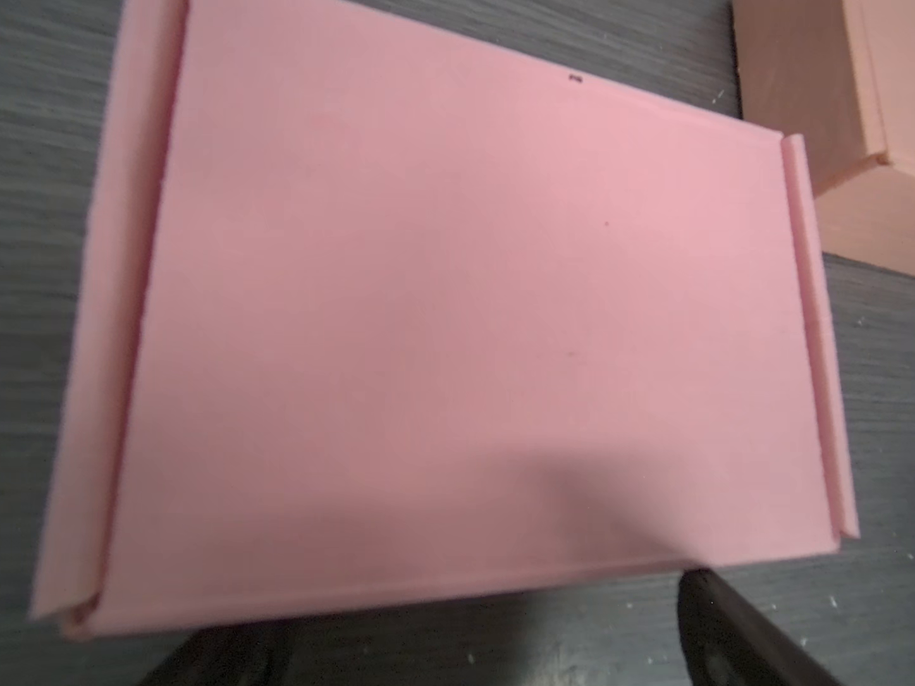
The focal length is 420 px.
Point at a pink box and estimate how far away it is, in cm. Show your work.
Location: (451, 329)
Edge pixels: (77, 315), (819, 247)
Size in the image = sqrt((819 - 77)**2 + (315 - 247)**2) = 745 px
True size ~ 15.7 cm
Depth = focal length * true size / size in the image = 420 * 15.7 / 745 = 8.9 cm
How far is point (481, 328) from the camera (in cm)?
8.5
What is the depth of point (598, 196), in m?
0.100
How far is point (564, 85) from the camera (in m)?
0.103
